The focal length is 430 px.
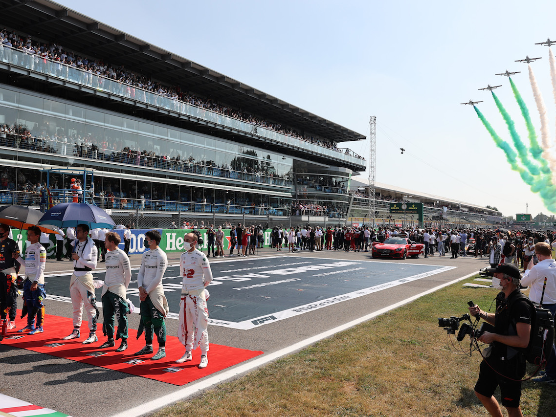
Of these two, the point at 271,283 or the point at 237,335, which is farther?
the point at 271,283

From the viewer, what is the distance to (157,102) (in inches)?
1361

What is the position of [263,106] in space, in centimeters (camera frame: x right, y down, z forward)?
(-170, -1181, 4981)

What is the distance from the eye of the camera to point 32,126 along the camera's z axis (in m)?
26.6

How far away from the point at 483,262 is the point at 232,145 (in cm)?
2709

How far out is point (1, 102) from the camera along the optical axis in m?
25.0

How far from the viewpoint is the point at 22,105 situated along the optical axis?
2608cm

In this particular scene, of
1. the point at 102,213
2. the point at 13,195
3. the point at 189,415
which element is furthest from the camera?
the point at 13,195

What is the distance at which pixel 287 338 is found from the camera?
7.81 meters

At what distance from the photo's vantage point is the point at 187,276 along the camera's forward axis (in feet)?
21.0

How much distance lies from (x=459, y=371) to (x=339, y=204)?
56.8 metres

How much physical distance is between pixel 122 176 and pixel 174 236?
357 inches

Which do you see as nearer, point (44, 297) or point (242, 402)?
point (242, 402)

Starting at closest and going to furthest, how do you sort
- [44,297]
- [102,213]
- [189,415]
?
1. [189,415]
2. [44,297]
3. [102,213]

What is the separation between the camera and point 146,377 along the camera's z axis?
5.69 m

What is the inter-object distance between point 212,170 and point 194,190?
132 inches

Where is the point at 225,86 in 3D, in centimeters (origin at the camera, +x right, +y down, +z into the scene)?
(-519, -1197, 4214)

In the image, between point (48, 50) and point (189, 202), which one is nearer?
point (48, 50)

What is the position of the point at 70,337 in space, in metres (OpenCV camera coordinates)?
(-3.56, 2.21, 7.35)

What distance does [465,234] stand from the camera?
32.8 m

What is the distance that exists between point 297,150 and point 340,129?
11747 mm

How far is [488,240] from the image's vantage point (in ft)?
108

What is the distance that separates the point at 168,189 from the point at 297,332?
98.8 ft
